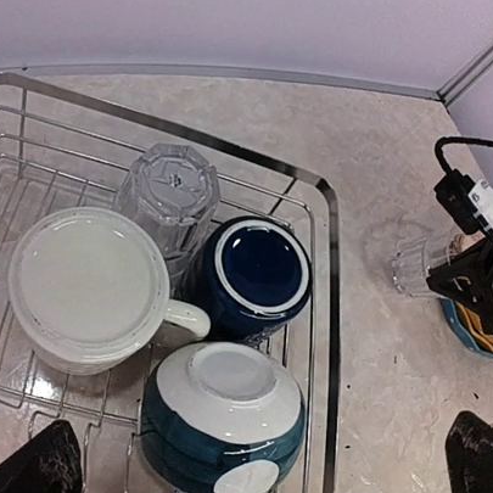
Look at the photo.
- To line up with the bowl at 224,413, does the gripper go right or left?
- left
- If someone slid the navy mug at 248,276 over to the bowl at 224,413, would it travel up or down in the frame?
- down
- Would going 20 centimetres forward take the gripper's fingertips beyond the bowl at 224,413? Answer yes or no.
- yes
